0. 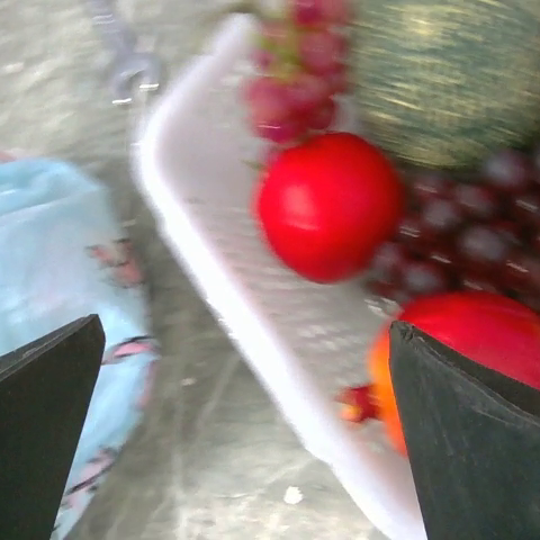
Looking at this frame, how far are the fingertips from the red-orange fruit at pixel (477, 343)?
The red-orange fruit at pixel (477, 343) is 89 mm away.
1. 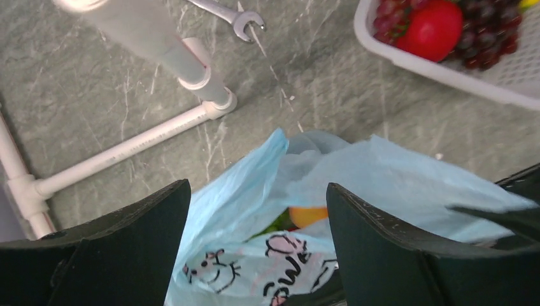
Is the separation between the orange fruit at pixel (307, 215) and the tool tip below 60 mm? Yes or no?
No.
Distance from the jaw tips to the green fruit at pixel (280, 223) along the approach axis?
43 mm or so.
